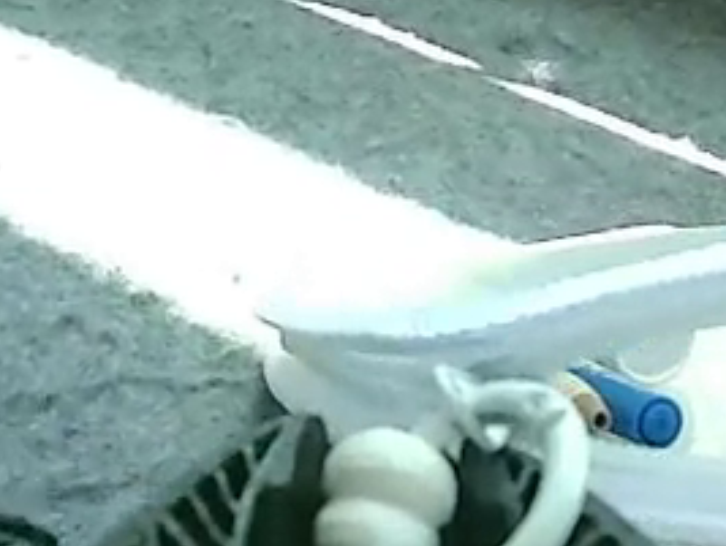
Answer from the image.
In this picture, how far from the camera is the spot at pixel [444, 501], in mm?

118 mm.

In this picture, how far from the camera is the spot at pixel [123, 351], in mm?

328 mm.

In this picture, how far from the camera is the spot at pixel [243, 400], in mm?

320 mm.

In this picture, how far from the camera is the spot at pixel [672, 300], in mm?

124 mm.

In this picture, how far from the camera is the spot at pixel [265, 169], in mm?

377 mm.

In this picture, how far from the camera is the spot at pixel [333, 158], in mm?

382 mm.

